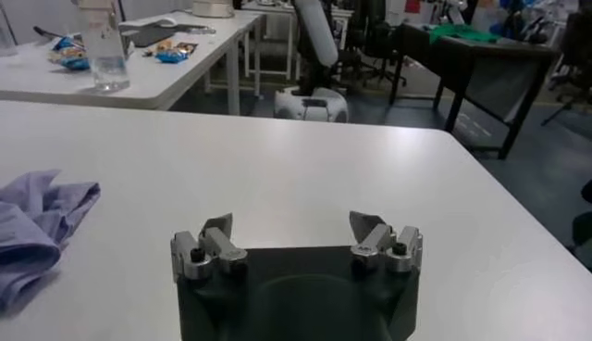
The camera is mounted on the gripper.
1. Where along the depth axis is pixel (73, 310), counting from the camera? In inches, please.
9.7
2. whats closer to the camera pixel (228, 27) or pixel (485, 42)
pixel (228, 27)
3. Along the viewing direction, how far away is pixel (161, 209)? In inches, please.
13.9
